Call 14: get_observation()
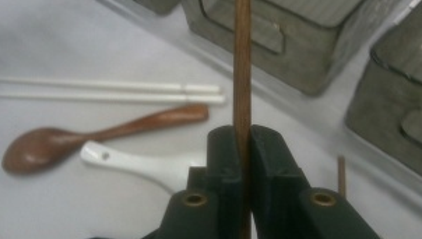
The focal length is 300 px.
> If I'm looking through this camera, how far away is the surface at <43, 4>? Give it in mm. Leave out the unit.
372
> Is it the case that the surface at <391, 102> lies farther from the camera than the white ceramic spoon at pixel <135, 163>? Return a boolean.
false
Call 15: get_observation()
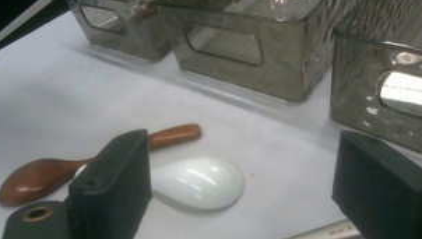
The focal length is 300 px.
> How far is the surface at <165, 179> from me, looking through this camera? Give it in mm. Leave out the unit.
226
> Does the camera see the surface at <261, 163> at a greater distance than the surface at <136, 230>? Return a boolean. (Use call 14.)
false
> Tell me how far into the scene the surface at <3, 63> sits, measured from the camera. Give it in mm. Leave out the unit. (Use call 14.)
330
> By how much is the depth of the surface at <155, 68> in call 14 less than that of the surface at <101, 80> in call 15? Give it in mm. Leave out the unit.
69
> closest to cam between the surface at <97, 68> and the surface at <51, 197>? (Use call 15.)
surface at <51, 197>
